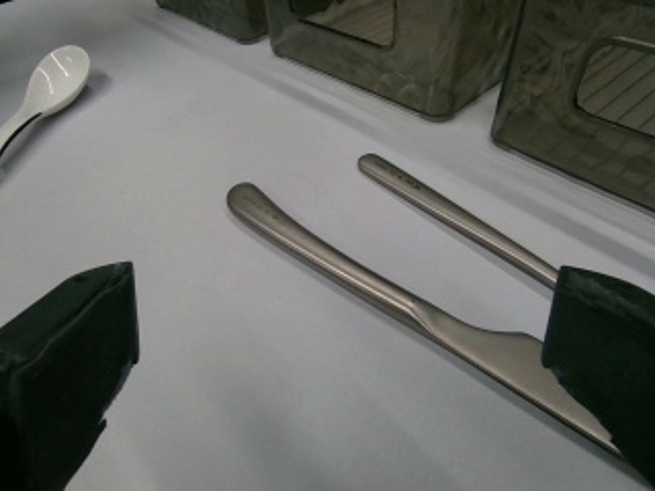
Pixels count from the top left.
Prompt: When you look at this picture and think about how far things are from the camera, which would you say is nearer, pixel (x=471, y=62) or the metal knife seen at (x=394, y=297)?
Response: The metal knife seen at (x=394, y=297)

Prompt: At what distance from the camera does pixel (x=533, y=39) appear? A rough figure will do.
Response: Approx. 0.19 meters

Prompt: What is the distance between the camera and pixel (x=506, y=459)? A rough figure will do.
Response: Approx. 0.13 meters

Prompt: How far is pixel (x=610, y=246) from me, looking through this camera? A rough figure will do.
Response: Approx. 0.18 meters

Prompt: How far is pixel (x=389, y=404) from where the picture was taken? A rough figure will do.
Response: Approx. 0.14 meters

